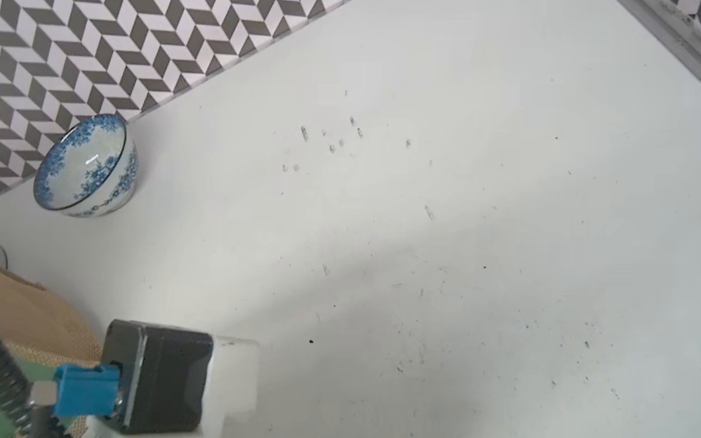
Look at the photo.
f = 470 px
- Distance of the point at (442, 77) from the lens in inches? A rough figure will do.
= 19
- Depth reading at the point at (45, 69) in inches? A rough figure will do.
= 22
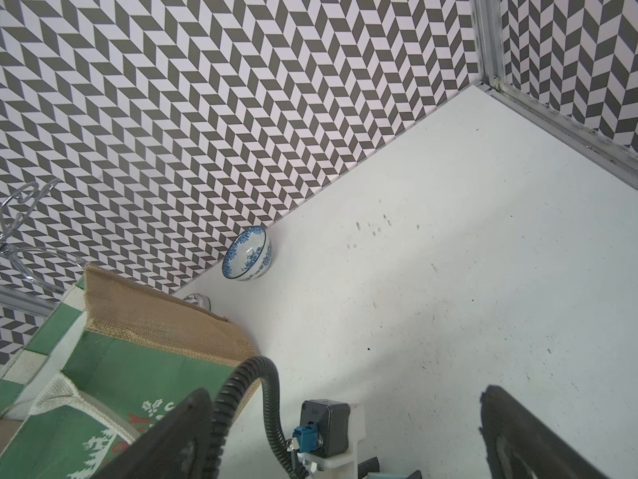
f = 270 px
- Distance of the point at (619, 394) from the lens in inches? A rough figure will do.
= 8
- Depth reading at the point at (120, 87) in inches? A rough figure will do.
= 18
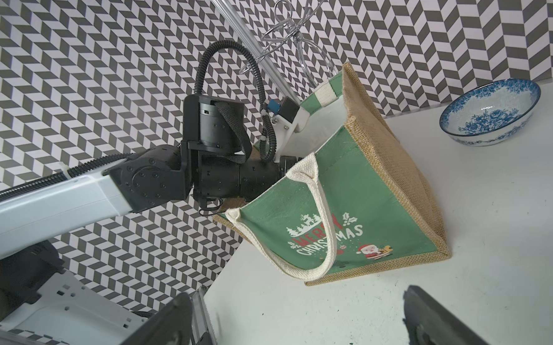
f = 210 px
- Distance of the point at (378, 332) from the lens in inches? A rough figure will do.
= 11
- Depth reading at the point at (490, 297) in inches? A rough figure will do.
= 9
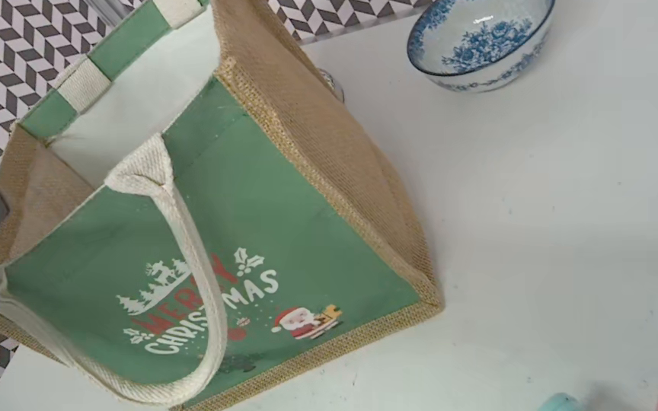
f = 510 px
- Distance of the point at (589, 184) from the lens in inches? A rough figure will do.
= 16
- Depth reading at the point at (614, 321) in inches? A rough figure will do.
= 14
